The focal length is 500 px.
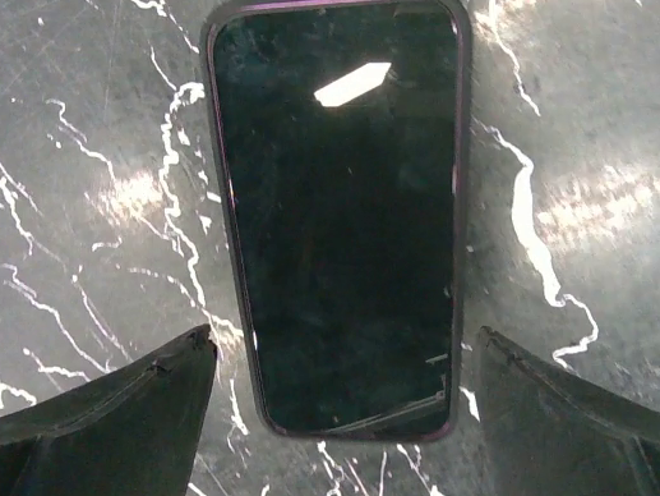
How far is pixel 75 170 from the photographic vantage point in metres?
0.176

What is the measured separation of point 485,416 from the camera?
132 millimetres

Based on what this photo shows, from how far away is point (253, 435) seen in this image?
20.8 cm

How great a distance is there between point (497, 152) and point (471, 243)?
3.0 centimetres

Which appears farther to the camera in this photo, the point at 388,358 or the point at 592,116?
the point at 388,358

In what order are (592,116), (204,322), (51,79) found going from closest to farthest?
(592,116), (51,79), (204,322)

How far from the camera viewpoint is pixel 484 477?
19.7 centimetres

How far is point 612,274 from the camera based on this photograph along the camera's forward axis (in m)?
0.158

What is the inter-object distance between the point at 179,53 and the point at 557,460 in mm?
148

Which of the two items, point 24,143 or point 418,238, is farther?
point 24,143

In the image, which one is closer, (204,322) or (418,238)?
(418,238)

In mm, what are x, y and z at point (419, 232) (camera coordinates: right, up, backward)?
(28, 5, -154)

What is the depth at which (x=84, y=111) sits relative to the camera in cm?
16.8

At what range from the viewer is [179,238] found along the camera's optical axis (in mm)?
180

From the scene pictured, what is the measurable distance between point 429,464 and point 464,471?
0.014m

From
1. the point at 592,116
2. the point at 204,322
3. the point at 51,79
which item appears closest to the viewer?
the point at 592,116

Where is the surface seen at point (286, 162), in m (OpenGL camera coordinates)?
(-0.013, 0.025, -0.153)

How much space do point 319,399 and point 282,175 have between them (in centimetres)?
8.4

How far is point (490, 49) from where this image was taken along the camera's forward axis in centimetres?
14.1

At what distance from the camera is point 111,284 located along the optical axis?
0.192 meters

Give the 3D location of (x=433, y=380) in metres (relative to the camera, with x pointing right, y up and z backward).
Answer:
(0.036, -0.046, -0.173)

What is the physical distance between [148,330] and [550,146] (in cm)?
15.8

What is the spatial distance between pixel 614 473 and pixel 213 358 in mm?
114
